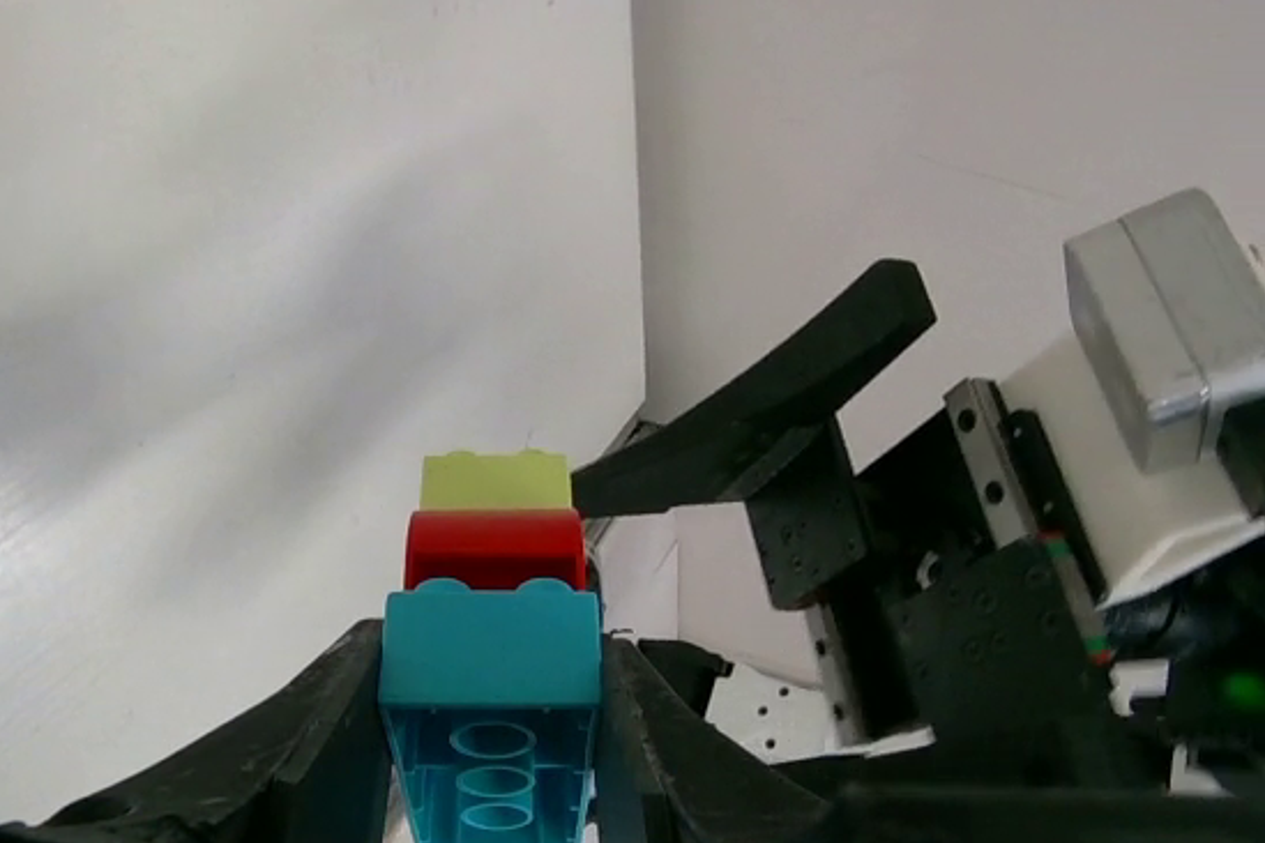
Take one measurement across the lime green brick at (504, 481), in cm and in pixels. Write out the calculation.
Real span ≈ 2.6 cm
Opposite edges: (422, 481), (570, 481)
Span in the image = 570 - 422 = 148 px
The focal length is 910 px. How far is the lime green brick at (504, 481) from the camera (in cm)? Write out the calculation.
Depth = focal length * real span / span in the image = 910 * 2.6 / 148 = 16.0 cm
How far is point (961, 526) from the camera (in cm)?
24.1
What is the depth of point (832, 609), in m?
0.276
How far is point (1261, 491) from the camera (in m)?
0.171
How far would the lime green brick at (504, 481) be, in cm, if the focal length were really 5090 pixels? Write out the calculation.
Depth = focal length * real span / span in the image = 5090 * 2.6 / 148 = 89.4 cm
